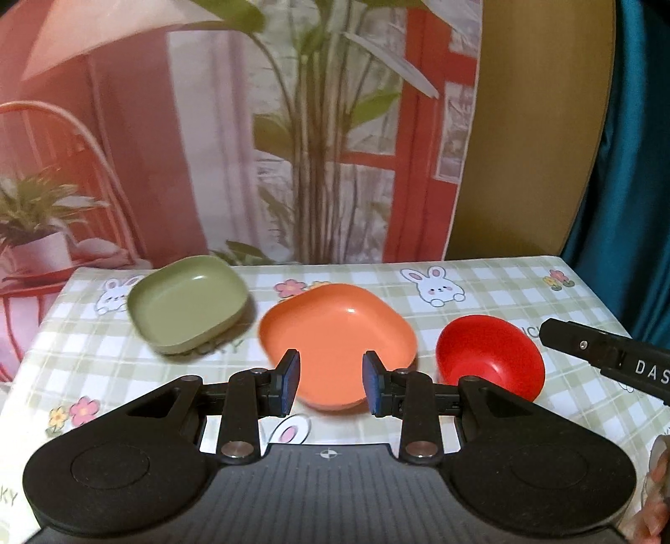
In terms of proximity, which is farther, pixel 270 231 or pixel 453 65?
pixel 270 231

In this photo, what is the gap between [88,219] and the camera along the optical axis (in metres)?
0.358

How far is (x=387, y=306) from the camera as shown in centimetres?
32.5

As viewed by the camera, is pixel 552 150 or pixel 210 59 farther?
pixel 552 150

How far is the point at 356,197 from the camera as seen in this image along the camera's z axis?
1.348 ft

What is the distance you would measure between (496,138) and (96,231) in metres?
0.612

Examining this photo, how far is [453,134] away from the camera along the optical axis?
35.5cm

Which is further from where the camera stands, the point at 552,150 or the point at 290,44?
the point at 552,150

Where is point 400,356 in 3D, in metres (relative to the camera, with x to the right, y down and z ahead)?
(0.070, 0.074, 0.294)

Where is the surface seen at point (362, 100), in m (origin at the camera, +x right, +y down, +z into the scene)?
(0.040, -0.212, 0.321)

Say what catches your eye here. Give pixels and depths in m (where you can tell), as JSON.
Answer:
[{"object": "checked tablecloth", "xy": [503, 289], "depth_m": 0.400}, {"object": "printed backdrop", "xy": [251, 147], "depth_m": 0.347}, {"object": "green square plate", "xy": [186, 304], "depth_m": 0.349}, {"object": "orange square plate", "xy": [337, 335], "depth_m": 0.324}, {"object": "brown board", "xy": [532, 138], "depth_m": 0.366}, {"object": "teal curtain", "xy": [641, 168]}]

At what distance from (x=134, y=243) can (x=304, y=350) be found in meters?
0.324

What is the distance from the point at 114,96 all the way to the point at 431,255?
50.3cm

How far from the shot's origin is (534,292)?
39.5 centimetres

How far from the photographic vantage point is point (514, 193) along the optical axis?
42.7cm

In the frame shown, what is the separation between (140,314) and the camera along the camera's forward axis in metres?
0.320

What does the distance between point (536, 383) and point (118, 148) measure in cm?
52.5

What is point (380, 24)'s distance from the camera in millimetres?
257
